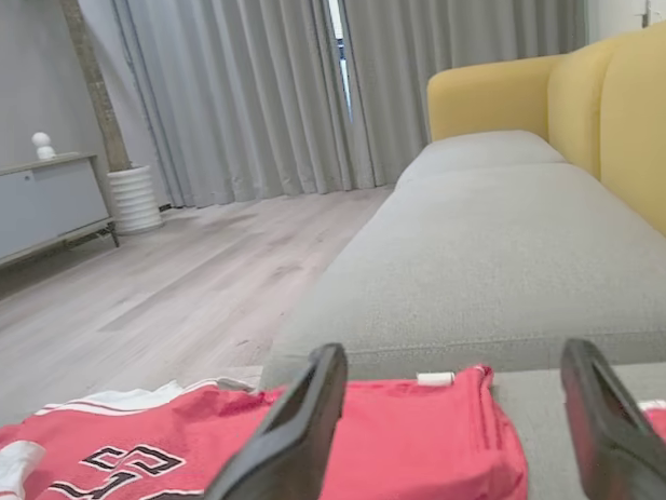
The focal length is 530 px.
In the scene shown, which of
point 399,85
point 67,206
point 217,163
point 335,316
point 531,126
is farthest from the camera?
point 217,163

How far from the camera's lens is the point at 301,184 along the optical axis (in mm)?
3908

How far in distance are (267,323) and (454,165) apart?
0.757m

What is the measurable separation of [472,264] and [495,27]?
3.094m

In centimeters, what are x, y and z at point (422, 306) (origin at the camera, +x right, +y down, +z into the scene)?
(10.2, 6.4, 60.5)

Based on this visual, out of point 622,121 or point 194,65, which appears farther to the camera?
point 194,65

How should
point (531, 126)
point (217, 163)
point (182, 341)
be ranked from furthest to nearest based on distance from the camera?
point (217, 163) → point (531, 126) → point (182, 341)

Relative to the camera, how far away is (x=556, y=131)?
2.130m

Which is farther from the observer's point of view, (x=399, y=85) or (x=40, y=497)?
(x=399, y=85)

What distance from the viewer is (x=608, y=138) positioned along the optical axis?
1.291 m

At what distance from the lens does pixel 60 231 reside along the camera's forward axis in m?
2.781

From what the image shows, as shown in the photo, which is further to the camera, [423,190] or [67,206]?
[67,206]

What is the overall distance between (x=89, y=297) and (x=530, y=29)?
9.229ft

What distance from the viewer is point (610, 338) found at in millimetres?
492

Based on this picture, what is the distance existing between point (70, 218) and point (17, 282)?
1.212ft

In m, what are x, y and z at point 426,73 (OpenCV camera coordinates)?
(0.605, -1.118, 3.493)

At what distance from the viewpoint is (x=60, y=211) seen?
280.0cm

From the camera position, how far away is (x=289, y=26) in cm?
363.9

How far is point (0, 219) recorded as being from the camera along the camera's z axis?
248.1 centimetres

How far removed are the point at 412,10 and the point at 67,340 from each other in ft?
8.903

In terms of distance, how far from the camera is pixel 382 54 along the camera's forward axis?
3542 mm

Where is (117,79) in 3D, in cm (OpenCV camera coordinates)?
(-132.4, -105.8, 383.7)

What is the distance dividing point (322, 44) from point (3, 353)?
2.595 m
